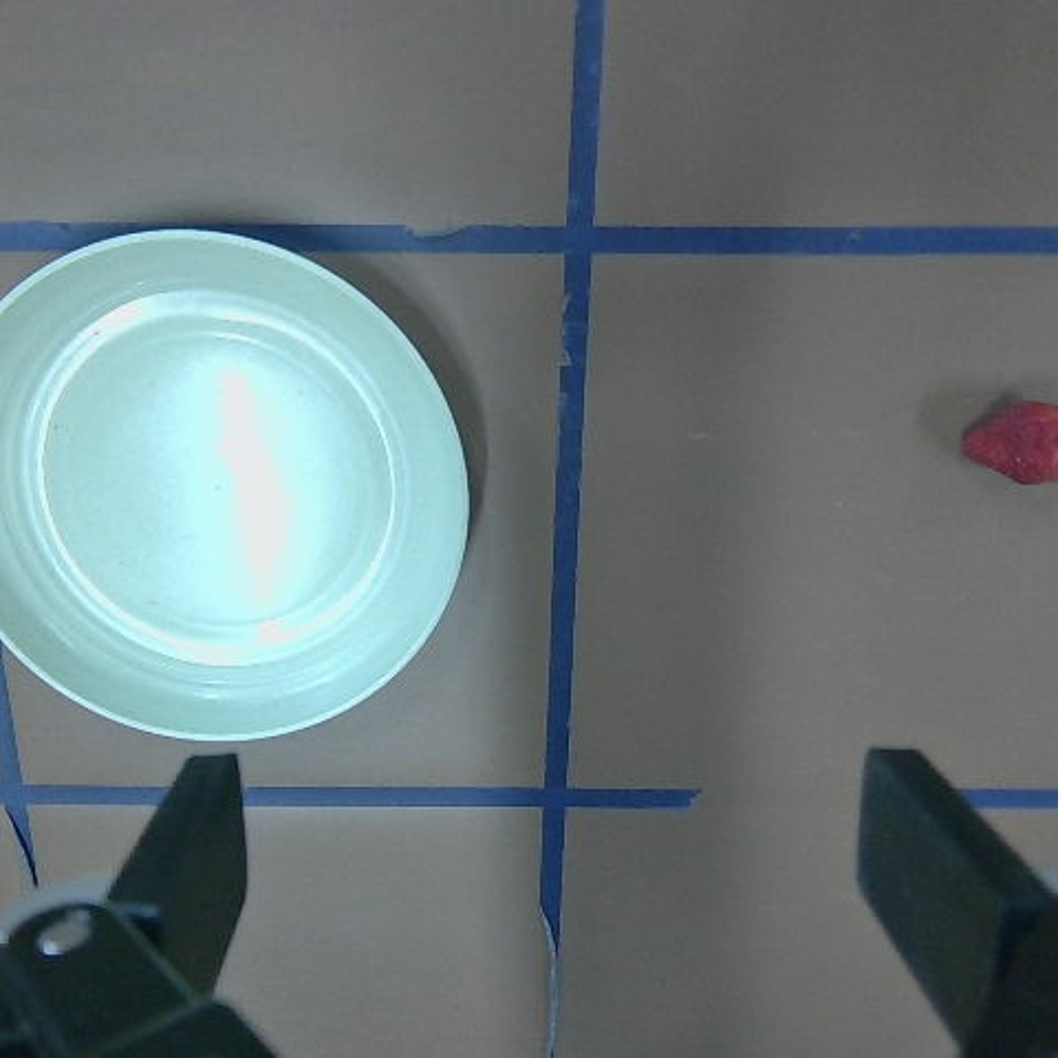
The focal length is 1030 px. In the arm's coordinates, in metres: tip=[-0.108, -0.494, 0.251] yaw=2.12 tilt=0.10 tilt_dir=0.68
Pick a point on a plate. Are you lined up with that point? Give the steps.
Plate: pixel (201, 486)
Where the gripper would land: (510, 433)
Gap right in the picture ≈ -0.120 m
Gap up in the picture ≈ -0.017 m
Picture right, in the arm's axes = (cos(yaw), sin(yaw)) = (cos(2.12), sin(2.12)) = (-0.522, 0.853)
Picture up, in the arm's axes = (-sin(yaw), cos(yaw)) = (-0.853, -0.522)
Move = gap right · picture right + gap up · picture up = -0.120 · (-0.522, 0.853) + (-0.017) · (-0.853, -0.522) = (0.077, -0.093) m
Goal = tip + move = (-0.108, -0.494) + (0.077, -0.093) = (-0.031, -0.587) m
Distance to move = √(0.077² + (-0.093)²) = 0.121 m
Lined up (within 0.02 m)? 0.121 ≥ 0.02, so no
